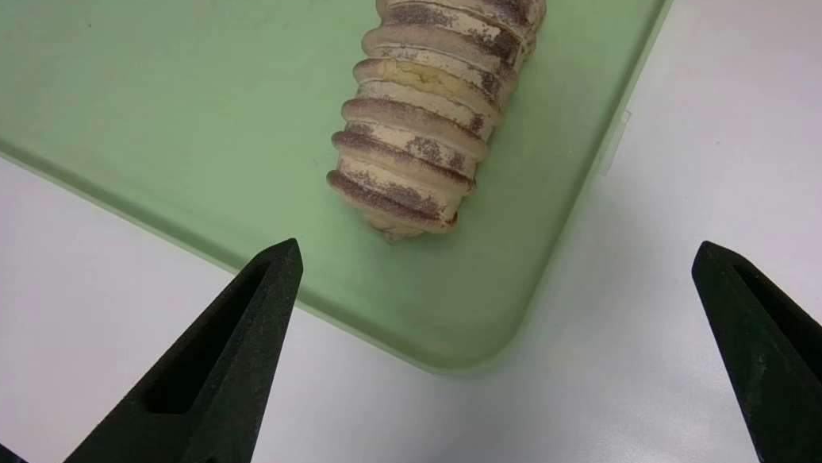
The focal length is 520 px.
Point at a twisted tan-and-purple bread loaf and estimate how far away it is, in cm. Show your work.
Position in the image: (448, 48)
Endpoints: (356, 80), (496, 125)
Span in the image = √((496 - 356)² + (125 - 80)²) = 147 px
True span ≈ 6.1 cm
Depth = focal length × true span / span in the image = 520 × 6.1 / 147 = 21.6 cm
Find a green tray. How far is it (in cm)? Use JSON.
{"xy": [159, 96], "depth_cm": 27.3}
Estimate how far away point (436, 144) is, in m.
0.201
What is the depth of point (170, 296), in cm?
26.2
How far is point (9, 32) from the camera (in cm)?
29.8
